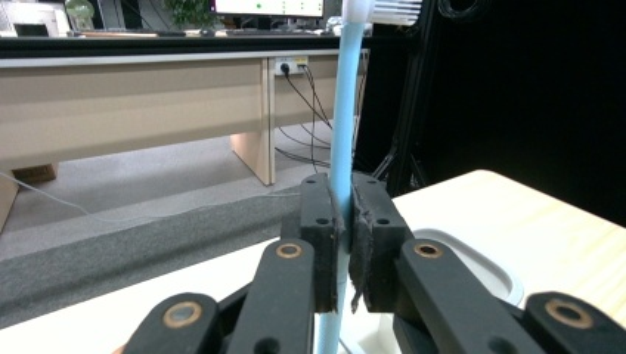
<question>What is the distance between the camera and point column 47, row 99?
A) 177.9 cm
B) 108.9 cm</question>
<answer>B) 108.9 cm</answer>
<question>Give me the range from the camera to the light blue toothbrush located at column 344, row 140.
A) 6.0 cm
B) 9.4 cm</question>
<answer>B) 9.4 cm</answer>
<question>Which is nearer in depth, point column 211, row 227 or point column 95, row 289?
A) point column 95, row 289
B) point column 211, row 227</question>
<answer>A) point column 95, row 289</answer>
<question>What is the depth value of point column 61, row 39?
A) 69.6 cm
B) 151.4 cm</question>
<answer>A) 69.6 cm</answer>
